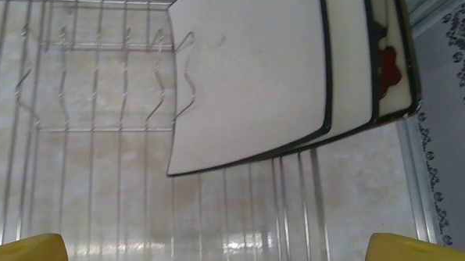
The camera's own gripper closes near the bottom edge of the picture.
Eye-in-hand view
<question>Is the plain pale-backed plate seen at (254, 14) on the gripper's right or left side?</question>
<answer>right</answer>
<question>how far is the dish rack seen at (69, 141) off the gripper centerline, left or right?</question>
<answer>left: 17.5 centimetres</answer>
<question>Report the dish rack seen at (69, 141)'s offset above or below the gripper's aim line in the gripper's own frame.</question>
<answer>down: 9.7 centimetres</answer>
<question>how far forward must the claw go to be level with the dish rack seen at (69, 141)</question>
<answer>about 26.1 centimetres</answer>
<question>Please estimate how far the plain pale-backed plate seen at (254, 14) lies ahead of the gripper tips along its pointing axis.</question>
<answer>about 19.6 centimetres</answer>
